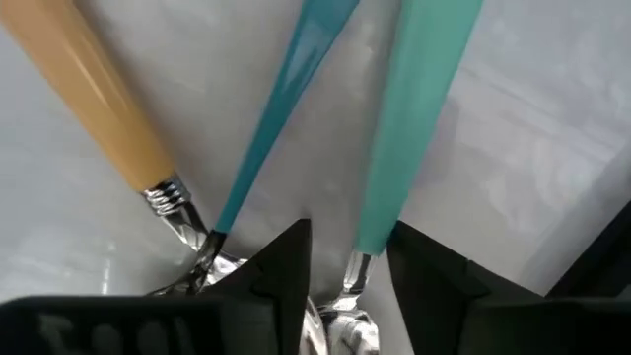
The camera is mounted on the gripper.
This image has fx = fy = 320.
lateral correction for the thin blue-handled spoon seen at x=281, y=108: 2.0 cm left.
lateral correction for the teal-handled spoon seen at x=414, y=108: 1.4 cm right.
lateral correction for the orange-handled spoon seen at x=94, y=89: 6.4 cm left.
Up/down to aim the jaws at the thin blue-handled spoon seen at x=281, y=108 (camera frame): Up.
